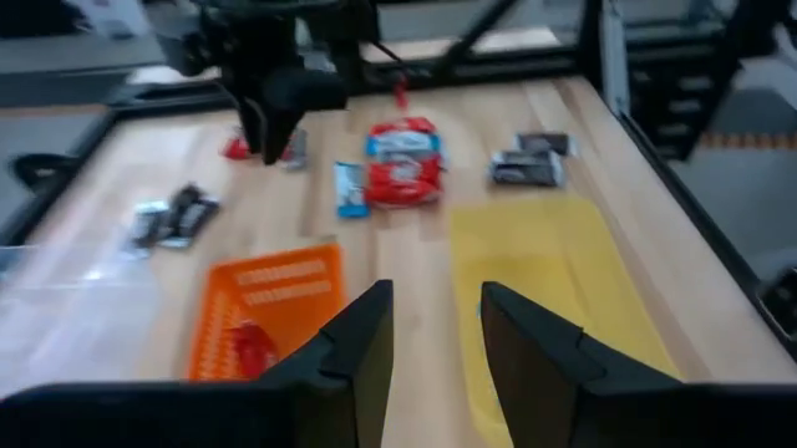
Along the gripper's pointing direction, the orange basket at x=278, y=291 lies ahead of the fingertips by 22.6 centimeters.
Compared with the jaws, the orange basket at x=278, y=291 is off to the left.
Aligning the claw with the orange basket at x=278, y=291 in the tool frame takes 12.3 centimeters to the left and 12.3 centimeters down.
